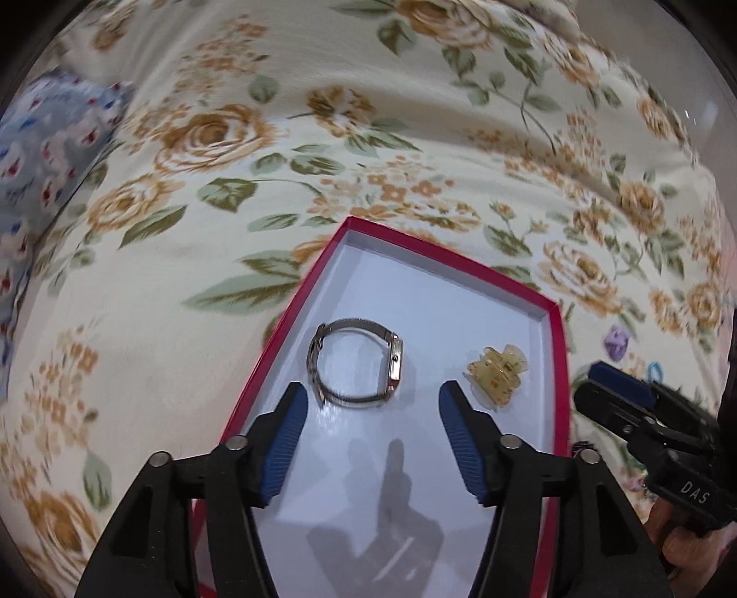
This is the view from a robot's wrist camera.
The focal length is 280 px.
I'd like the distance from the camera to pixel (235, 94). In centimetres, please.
Around 28 cm
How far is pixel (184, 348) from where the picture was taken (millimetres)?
Around 167 mm
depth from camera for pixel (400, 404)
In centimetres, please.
Around 18 cm
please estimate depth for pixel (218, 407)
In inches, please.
Around 6 in
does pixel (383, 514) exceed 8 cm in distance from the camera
Yes
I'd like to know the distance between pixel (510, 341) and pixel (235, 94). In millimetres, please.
Around 464 mm
